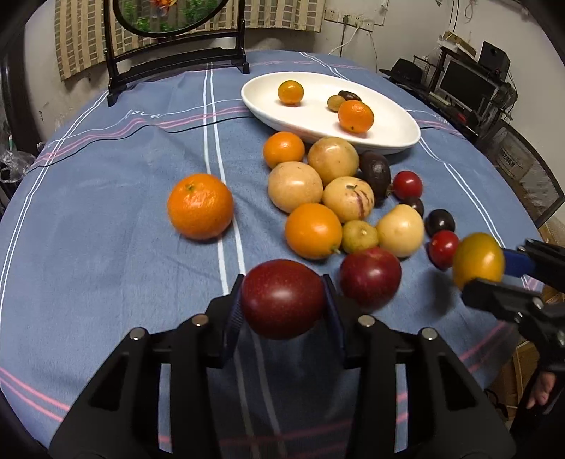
the surface at x=120, y=240 ↔ the red fruit at pixel x=283, y=298 distance	5.5in
the surface at x=101, y=194 farther than the red fruit at pixel x=283, y=298 by	2.9in
the surface at x=412, y=168 distance to camera	8.8in
depth to the surface at x=120, y=240	5.4in
